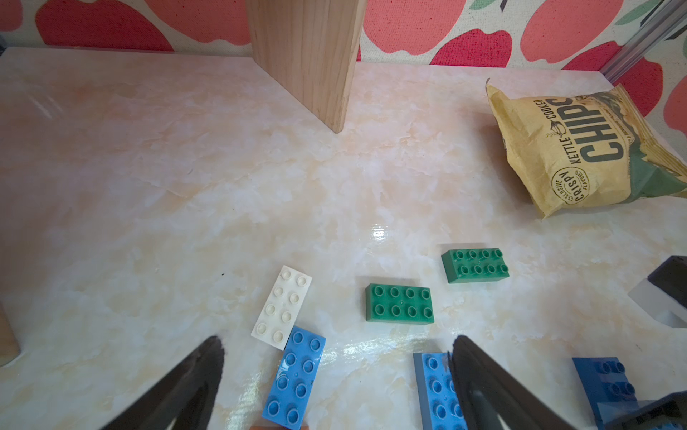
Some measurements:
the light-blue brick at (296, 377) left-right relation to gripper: left
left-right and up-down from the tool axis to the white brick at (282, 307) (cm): left: 5.2, down: 8.6
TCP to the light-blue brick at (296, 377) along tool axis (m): 0.056
